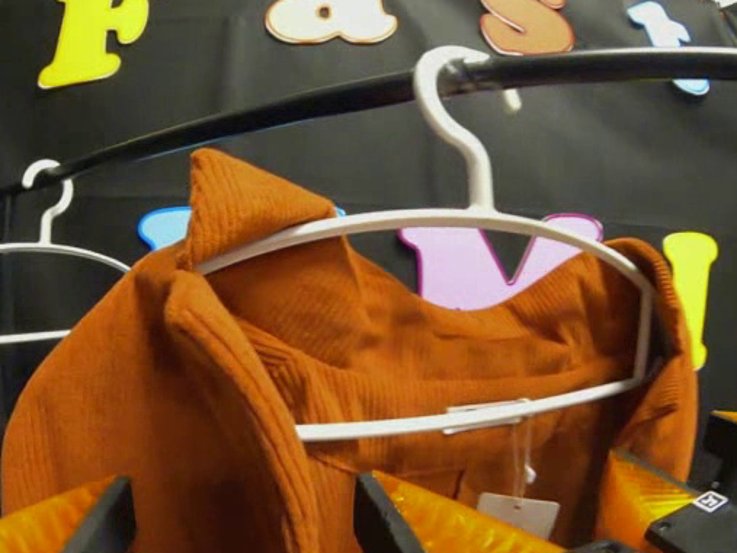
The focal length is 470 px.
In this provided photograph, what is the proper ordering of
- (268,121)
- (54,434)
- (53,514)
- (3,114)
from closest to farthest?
(53,514)
(54,434)
(268,121)
(3,114)

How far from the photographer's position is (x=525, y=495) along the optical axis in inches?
9.44

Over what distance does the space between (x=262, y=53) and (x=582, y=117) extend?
601 mm

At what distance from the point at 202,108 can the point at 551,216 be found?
2.056 feet

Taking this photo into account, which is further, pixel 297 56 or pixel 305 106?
pixel 297 56

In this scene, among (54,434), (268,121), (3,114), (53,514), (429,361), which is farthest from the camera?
(3,114)

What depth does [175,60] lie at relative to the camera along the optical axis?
0.71 metres

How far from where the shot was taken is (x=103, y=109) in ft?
2.28

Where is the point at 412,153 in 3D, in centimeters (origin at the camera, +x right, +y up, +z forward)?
(7.8, 22.4, 73.6)

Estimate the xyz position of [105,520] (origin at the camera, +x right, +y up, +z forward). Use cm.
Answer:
(-6.7, -7.9, 9.7)

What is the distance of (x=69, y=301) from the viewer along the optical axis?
664 mm

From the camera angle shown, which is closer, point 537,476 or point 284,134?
point 537,476

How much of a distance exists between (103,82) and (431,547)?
36.27 inches

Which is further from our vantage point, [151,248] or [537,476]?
[151,248]

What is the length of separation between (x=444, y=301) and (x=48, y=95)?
850 millimetres

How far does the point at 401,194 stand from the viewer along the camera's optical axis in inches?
28.78

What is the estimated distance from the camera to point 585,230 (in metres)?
0.72

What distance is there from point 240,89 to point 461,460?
73.4cm

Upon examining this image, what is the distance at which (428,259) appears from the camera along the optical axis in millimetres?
715

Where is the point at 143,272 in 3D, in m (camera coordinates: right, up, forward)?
(-0.073, 0.001, 0.139)

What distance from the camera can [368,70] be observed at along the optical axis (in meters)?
0.74

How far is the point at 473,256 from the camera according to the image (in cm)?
71.8

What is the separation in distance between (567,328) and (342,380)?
14.0 centimetres
